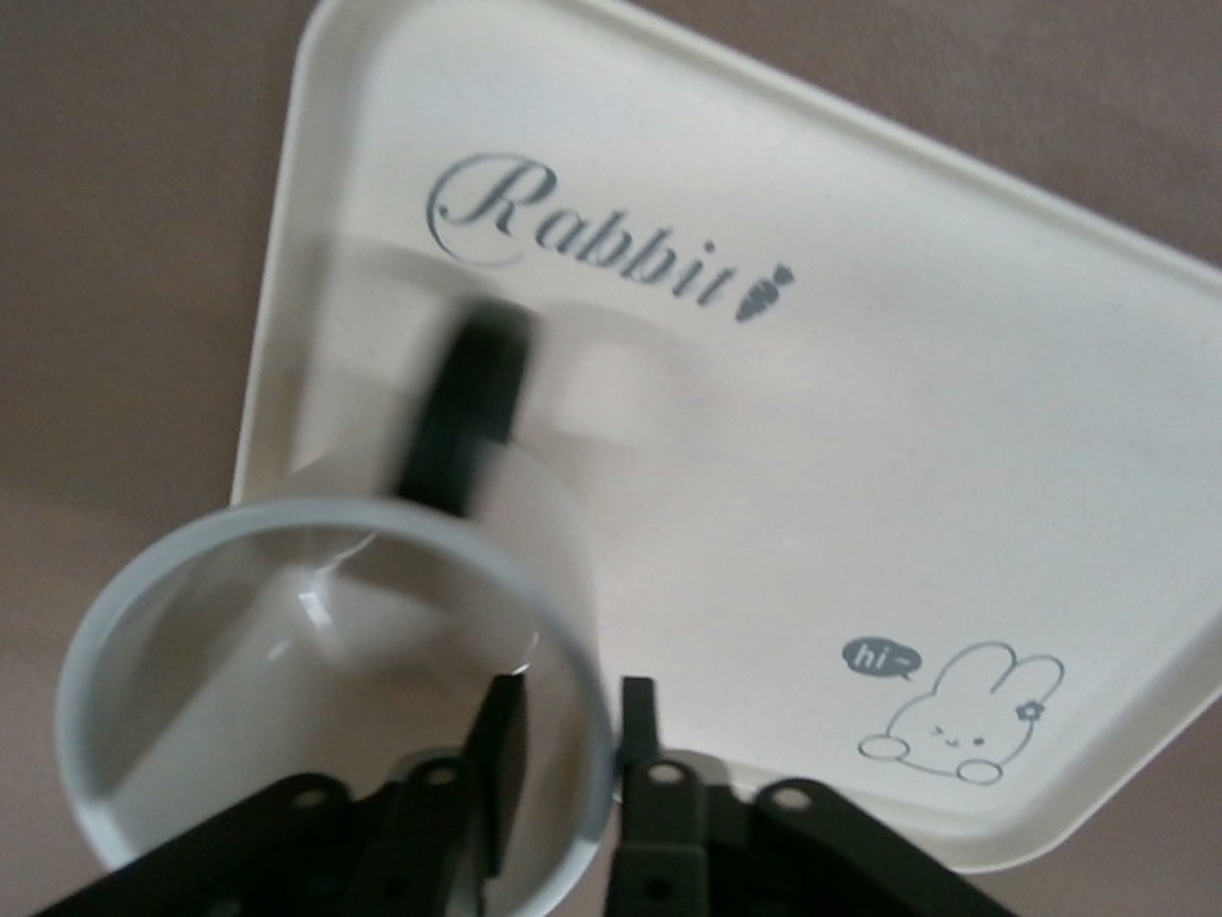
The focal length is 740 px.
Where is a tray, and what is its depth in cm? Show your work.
Pixel: (875, 409)
Opposite edges: (622, 673), (874, 116)
Size in the image = sqrt((874 - 622)^2 + (673 - 116)^2) = 611 px
Real size ≈ 17.1 cm
Depth = focal length * real size / size in the image = 740 * 17.1 / 611 = 20.7 cm
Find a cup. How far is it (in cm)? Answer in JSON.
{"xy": [291, 635], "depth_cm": 18.4}
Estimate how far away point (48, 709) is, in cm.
24.8
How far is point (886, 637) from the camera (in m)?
0.235
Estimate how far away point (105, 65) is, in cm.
15.7
